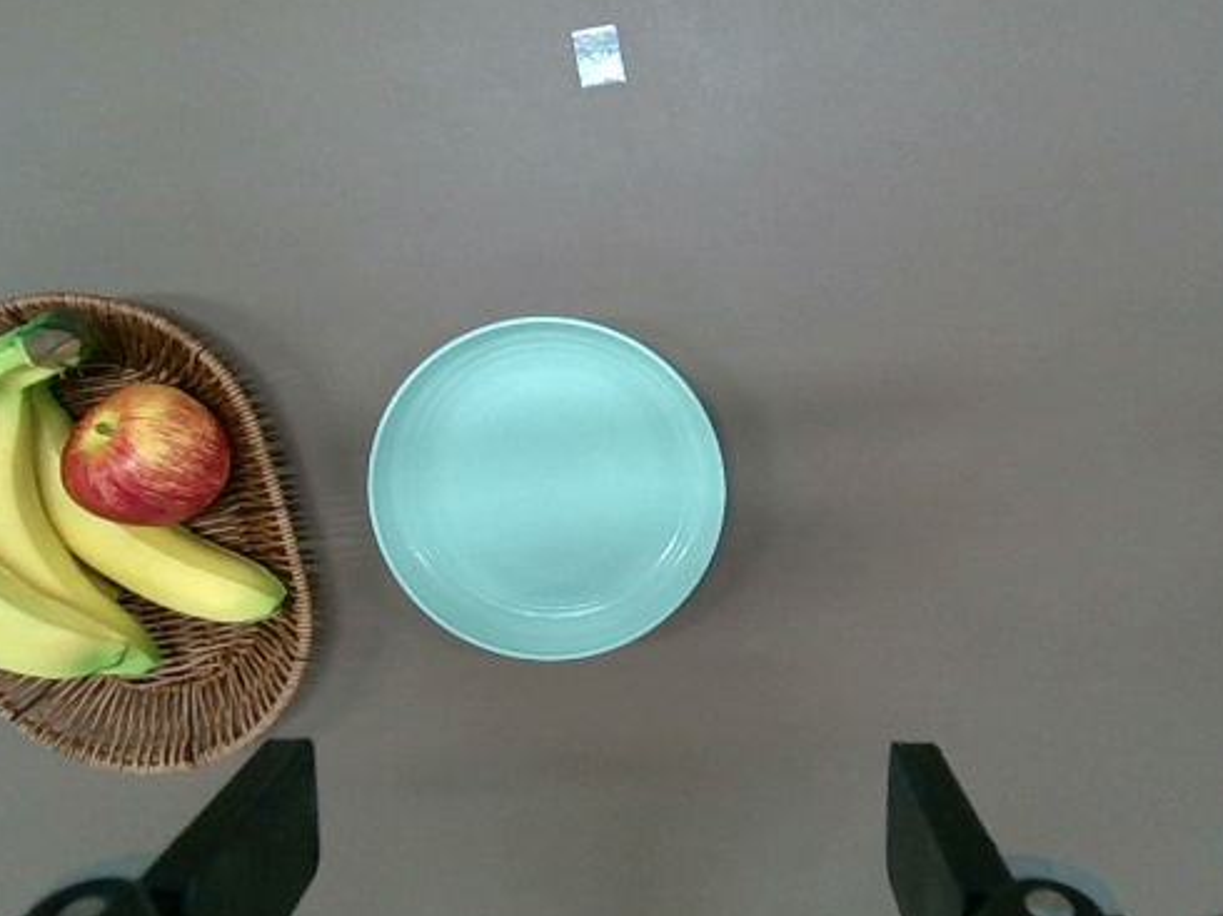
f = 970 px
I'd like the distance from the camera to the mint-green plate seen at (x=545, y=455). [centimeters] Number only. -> 56
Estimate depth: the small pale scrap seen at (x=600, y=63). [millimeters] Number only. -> 520
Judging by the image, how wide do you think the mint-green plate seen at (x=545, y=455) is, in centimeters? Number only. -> 20
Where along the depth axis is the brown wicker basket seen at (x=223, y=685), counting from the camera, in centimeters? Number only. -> 57
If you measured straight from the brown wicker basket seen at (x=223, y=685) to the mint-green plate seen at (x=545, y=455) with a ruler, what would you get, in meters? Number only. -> 0.24
